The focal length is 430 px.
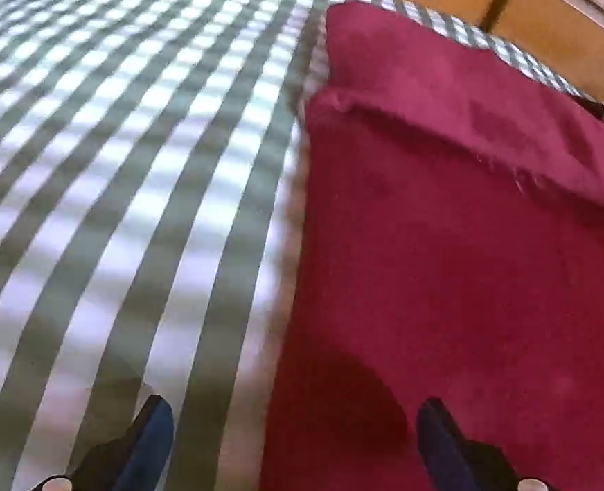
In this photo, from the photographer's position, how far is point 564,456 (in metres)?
0.126

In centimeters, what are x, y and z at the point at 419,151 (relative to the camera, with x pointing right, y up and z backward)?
(6.4, 5.2, -22.3)

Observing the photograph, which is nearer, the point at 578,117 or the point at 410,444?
the point at 410,444

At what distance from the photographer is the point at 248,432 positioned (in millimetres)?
112

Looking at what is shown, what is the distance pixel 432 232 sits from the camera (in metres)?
0.183

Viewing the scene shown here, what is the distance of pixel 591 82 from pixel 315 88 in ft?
1.660

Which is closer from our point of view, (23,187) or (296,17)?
(23,187)

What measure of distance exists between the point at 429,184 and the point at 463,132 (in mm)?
71

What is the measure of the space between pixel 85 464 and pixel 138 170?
0.128 meters

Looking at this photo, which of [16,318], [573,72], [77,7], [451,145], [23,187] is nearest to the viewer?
[16,318]

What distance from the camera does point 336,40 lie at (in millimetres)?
295

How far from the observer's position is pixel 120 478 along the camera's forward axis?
69 millimetres

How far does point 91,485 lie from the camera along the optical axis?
0.065 m

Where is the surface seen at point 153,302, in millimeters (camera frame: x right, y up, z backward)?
(-48, -18, -132)

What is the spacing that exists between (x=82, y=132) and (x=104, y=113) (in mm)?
19

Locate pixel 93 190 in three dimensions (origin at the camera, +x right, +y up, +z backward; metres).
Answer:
(-0.084, 0.024, -0.158)

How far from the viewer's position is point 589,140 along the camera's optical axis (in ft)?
0.981

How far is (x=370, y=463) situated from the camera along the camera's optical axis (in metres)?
0.110

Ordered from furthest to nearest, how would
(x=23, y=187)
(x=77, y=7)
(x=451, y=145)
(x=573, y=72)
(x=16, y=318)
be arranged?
(x=573, y=72) > (x=77, y=7) > (x=451, y=145) > (x=23, y=187) > (x=16, y=318)

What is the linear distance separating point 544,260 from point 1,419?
24.3cm

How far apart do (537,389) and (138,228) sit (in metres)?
0.167

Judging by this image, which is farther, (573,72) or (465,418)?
(573,72)

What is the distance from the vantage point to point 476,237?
19.1cm
